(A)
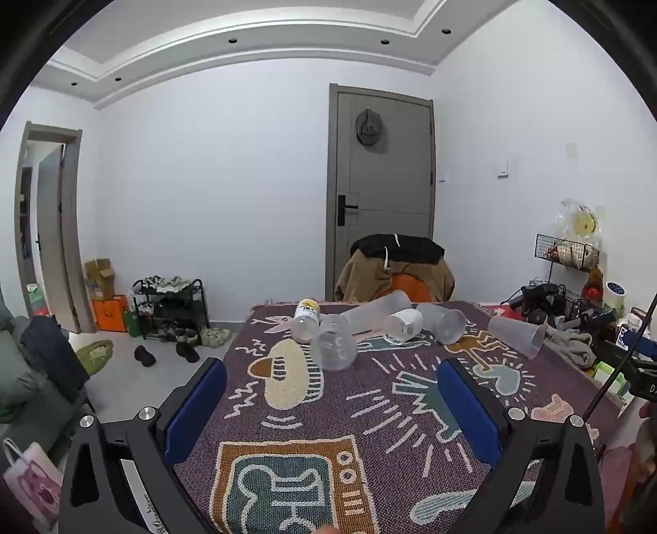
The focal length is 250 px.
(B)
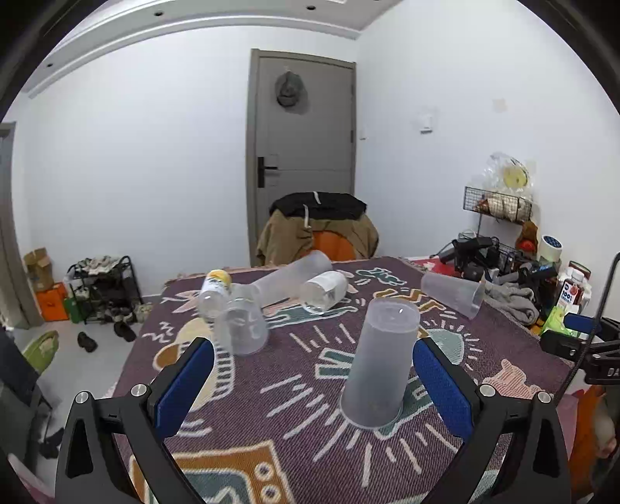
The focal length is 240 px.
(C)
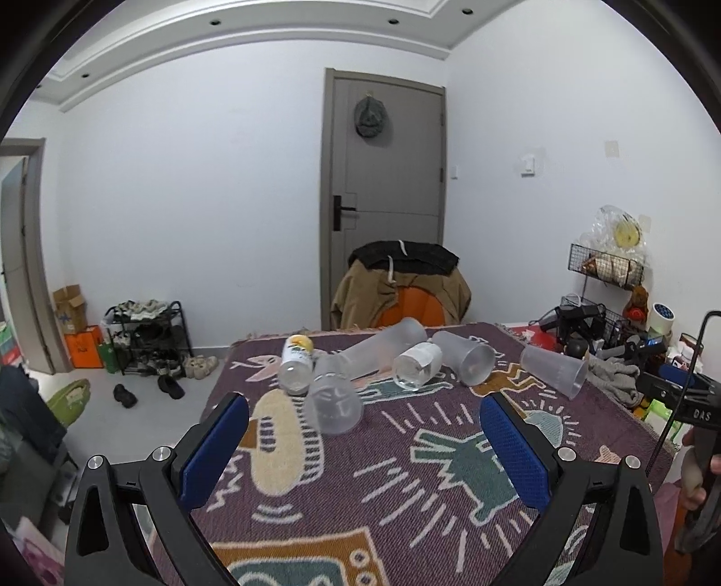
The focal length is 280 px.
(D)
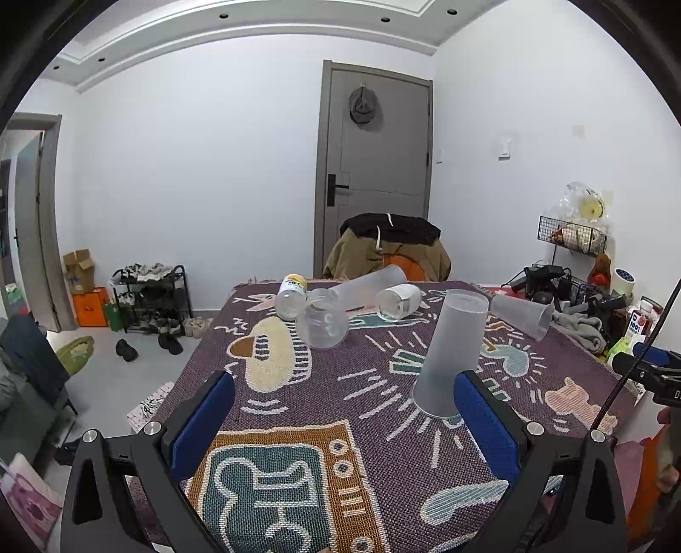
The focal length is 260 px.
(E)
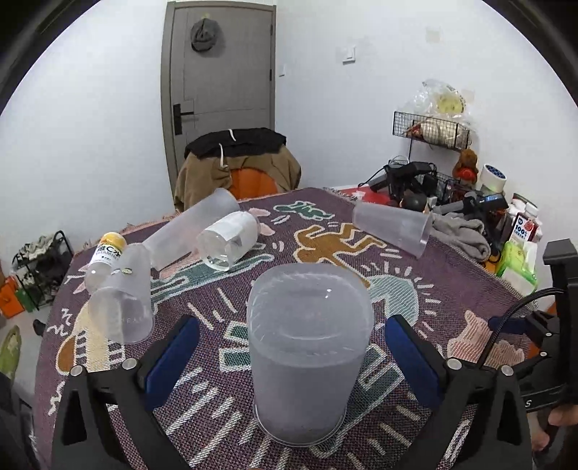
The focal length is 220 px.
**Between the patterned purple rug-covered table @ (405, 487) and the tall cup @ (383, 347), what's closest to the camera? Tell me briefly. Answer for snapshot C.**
Going with the patterned purple rug-covered table.

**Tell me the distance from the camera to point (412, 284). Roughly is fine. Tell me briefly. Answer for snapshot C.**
1254 millimetres, roughly.

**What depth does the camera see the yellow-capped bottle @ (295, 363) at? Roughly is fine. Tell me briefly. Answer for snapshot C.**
467 millimetres.

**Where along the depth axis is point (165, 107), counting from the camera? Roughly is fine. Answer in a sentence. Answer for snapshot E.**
It's roughly 1121 millimetres from the lens.

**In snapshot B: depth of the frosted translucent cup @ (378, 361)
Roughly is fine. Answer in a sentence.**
That's 208 millimetres.

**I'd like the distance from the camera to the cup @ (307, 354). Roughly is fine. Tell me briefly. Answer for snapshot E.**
About 74 millimetres.

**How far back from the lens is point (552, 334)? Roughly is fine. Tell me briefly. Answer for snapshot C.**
Somewhere near 724 millimetres.

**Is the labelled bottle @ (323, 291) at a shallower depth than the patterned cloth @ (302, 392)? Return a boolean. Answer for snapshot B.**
false

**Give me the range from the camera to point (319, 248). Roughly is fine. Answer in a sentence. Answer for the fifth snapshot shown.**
I'd estimate 388 millimetres.

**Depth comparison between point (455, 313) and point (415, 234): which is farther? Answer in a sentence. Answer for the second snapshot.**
The more distant is point (415, 234).

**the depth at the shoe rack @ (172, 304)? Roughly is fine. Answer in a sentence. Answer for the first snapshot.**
I'd estimate 1746 millimetres.

